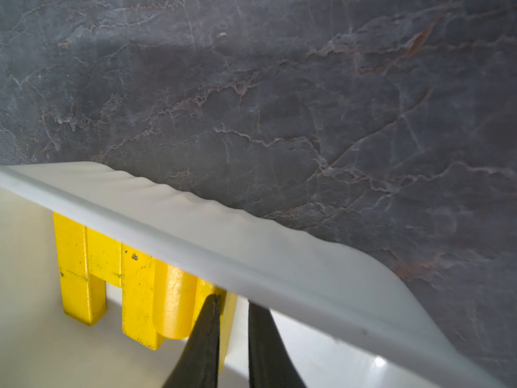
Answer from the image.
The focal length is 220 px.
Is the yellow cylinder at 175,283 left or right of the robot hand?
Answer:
Left
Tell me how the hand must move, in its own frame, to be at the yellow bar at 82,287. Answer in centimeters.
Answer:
Left: 10.9 cm, down: 4.4 cm and forward: 4.8 cm
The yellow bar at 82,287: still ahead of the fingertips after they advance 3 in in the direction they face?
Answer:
No
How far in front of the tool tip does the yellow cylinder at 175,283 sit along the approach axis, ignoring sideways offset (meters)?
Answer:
About 0.014 m
